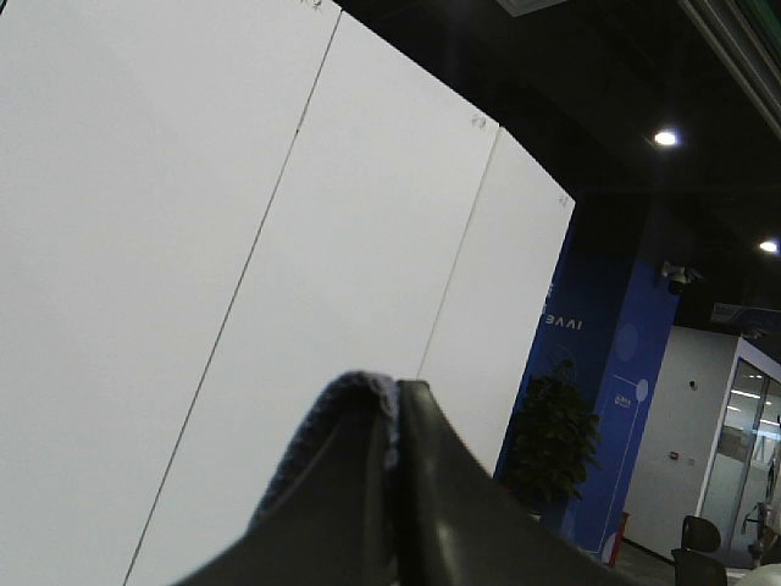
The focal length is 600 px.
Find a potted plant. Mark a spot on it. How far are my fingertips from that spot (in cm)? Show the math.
Where the fingertips would meet: pixel (388, 424), depth ~ 12.1 cm
Potted plant: pixel (554, 432), depth ~ 555.3 cm
Forward = object depth - fingertip depth = 555.3 - 12.1 = 543.2 cm
Right of the fingertips ~ 152.6 cm
Down from the fingertips ~ 149.9 cm
Total distance = sqrt(forward**2 + right**2 + down**2) = sqrt(543.2**2 + 152.6**2 + 149.9**2) = 583.8 cm
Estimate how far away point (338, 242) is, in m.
1.035
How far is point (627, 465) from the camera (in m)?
6.225
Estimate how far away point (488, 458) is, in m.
1.393
